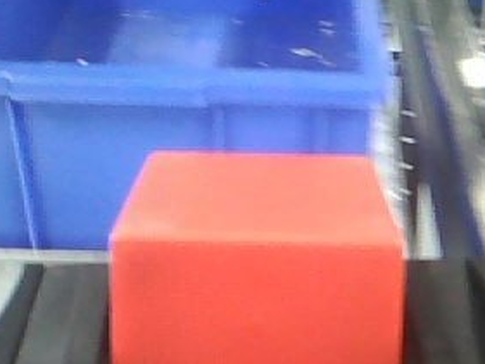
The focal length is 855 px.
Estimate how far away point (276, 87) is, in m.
0.546
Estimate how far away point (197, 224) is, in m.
0.097
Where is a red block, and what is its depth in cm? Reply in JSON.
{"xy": [258, 306], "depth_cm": 9.7}
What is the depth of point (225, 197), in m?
0.106
